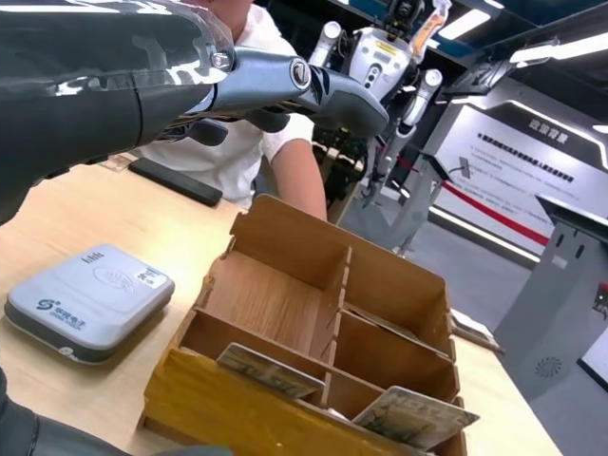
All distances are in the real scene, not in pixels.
Measured point to point, the spot at pixel (434, 280) and the spot at pixel (394, 64) are 192 cm apart.
The photo places the spot at pixel (46, 328) at a depth of 26 cm.
Compared with the spot at pixel (434, 280), the spot at pixel (394, 64) is farther from the lens by 169 cm.
The spot at pixel (209, 434) has a depth from the camera of 25 cm.
